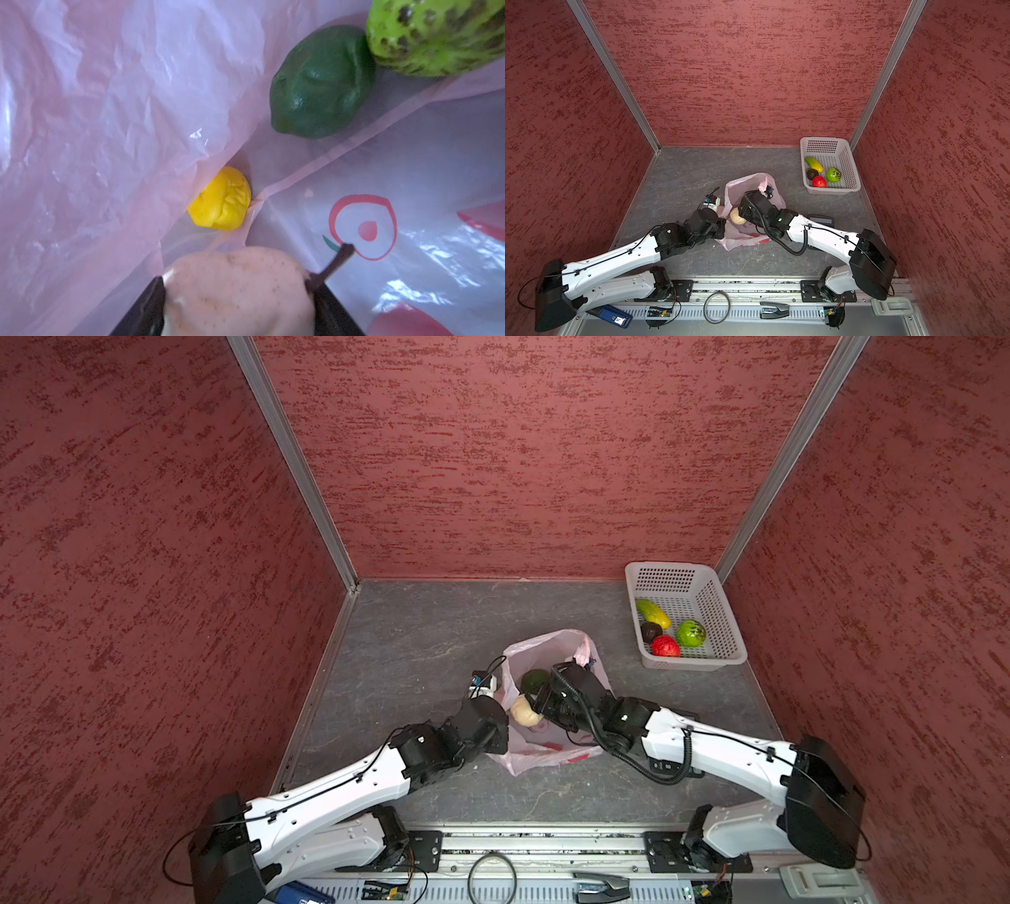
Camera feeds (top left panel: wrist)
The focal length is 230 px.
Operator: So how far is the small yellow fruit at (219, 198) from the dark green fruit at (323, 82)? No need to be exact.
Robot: Approximately 0.13 m.
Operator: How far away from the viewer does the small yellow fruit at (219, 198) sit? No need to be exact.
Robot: Approximately 0.22 m.
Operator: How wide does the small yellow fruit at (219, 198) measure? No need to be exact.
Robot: Approximately 0.06 m.
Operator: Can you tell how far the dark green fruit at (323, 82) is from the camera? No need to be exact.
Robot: Approximately 0.15 m.
